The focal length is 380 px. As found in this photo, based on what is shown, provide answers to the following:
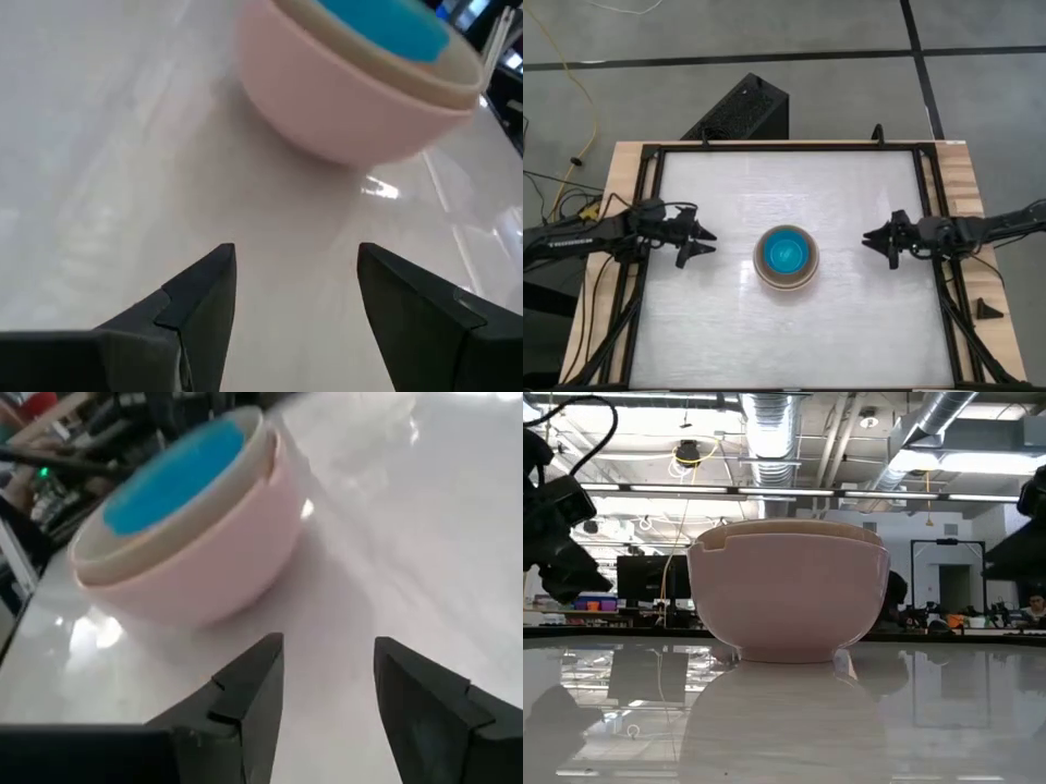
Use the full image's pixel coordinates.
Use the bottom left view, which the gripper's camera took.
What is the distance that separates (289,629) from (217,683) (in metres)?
0.175

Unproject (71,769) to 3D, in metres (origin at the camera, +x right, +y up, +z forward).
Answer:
(-0.018, -0.017, 0.037)

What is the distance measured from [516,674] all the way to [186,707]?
0.489 feet

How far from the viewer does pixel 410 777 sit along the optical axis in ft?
0.251

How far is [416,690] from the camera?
0.071m

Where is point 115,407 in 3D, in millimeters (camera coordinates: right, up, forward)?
(-183, 229, 490)

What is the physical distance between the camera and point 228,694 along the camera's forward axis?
0.228 ft

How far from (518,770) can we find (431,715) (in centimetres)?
2.2

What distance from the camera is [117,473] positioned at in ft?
2.250

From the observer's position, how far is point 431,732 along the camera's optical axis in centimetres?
6.5

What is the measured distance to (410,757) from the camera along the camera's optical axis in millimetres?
76

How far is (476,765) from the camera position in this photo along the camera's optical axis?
0.052 metres

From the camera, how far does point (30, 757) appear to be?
1.47 inches
